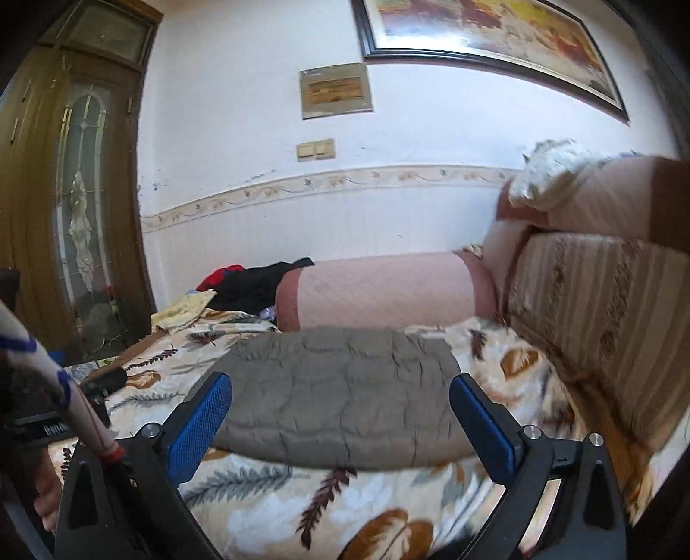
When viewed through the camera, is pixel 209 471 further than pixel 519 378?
No

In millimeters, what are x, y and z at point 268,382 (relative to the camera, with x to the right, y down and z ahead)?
(-129, 151, 442)

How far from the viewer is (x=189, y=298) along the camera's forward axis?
105.3 centimetres

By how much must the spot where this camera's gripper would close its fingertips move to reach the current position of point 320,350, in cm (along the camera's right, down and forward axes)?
(-4.1, 6.9, 38.9)

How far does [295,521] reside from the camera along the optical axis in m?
0.261

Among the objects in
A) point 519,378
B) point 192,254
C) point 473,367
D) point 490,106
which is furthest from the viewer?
point 192,254

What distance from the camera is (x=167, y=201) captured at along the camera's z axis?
1.174 metres

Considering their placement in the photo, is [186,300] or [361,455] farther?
[186,300]

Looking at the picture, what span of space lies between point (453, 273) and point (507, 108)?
0.929 m

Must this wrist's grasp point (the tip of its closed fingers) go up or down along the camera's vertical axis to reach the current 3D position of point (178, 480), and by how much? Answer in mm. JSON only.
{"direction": "down", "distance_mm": 23}

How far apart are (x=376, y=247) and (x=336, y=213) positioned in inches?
9.05

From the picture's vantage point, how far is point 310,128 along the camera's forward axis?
1.011m

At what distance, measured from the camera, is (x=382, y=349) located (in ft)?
1.733

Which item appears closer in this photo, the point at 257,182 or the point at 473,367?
the point at 473,367

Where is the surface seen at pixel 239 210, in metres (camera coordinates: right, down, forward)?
(-0.483, -0.414, 1.150)

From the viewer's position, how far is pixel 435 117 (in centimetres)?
92.9

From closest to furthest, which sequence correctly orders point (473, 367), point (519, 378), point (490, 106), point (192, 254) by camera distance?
point (519, 378) → point (473, 367) → point (490, 106) → point (192, 254)

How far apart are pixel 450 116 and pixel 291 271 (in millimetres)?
1004

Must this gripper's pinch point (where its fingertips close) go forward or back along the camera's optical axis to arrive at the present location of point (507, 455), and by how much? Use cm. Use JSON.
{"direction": "back", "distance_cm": 6.9}

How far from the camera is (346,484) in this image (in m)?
0.322

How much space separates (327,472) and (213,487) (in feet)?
0.613

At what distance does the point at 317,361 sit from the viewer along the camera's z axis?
0.481m

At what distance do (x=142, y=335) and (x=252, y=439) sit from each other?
1.251 meters

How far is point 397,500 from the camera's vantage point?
0.284 metres

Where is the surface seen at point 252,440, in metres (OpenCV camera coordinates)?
(-0.137, 0.222, 0.355)

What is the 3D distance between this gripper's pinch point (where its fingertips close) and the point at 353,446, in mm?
271

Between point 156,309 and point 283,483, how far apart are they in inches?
53.92
